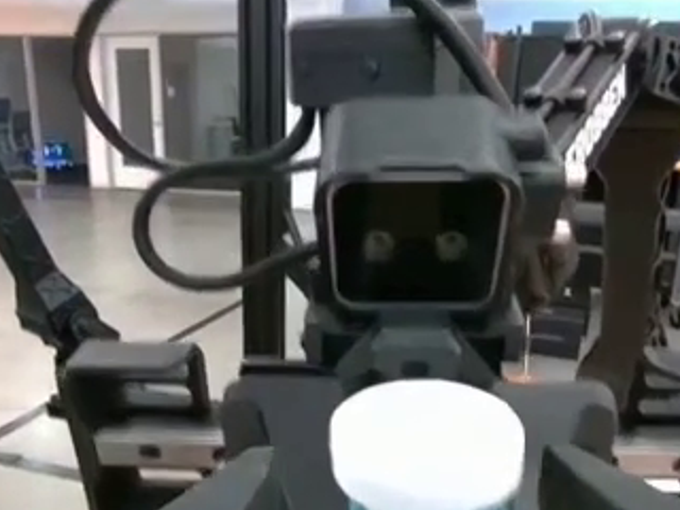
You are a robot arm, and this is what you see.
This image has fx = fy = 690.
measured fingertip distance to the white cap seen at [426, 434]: 18 mm
